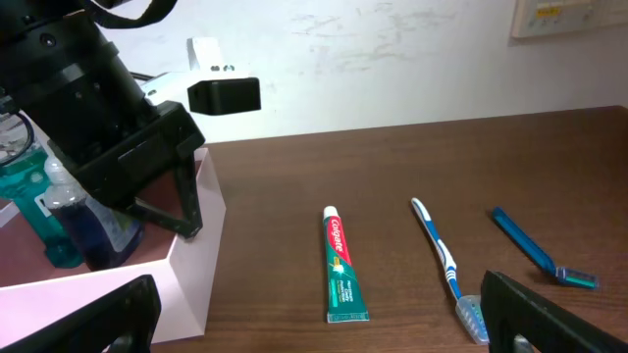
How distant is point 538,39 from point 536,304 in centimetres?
64.3

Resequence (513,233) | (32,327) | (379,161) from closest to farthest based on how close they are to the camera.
(32,327)
(513,233)
(379,161)

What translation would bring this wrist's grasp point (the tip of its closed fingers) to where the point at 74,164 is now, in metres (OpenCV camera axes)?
(-0.125, -0.041, 0.072)

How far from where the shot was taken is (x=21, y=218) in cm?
32.3

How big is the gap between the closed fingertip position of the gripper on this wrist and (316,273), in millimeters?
234

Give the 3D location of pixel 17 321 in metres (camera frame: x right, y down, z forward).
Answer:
(-0.206, 0.102, 0.222)

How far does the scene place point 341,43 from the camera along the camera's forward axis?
551 millimetres

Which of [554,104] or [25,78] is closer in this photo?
[25,78]

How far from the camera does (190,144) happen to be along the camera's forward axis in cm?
18.8

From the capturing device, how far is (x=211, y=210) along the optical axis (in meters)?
0.36

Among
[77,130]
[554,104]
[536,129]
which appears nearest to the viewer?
[77,130]

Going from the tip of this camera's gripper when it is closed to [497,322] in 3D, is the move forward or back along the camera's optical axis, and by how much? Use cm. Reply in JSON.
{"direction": "back", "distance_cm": 1.8}

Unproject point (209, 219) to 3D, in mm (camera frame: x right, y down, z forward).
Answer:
(-109, 47, 341)

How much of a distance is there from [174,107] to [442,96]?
1.768 ft

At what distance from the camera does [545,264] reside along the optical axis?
0.29m

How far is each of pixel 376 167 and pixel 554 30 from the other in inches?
15.15

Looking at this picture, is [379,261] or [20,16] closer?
[20,16]

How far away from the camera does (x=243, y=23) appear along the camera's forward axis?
535 mm

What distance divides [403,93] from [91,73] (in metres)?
0.53

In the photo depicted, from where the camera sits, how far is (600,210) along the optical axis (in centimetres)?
35.5

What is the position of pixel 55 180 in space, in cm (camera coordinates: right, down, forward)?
(-24.7, 0.5, 30.4)

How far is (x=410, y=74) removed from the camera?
57.5 cm

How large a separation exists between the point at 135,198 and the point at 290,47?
43.3cm

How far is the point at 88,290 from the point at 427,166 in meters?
0.43

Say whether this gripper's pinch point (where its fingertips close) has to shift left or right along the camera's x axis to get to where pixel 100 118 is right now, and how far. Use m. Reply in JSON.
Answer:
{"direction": "left", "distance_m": 0.112}

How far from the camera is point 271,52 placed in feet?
1.83
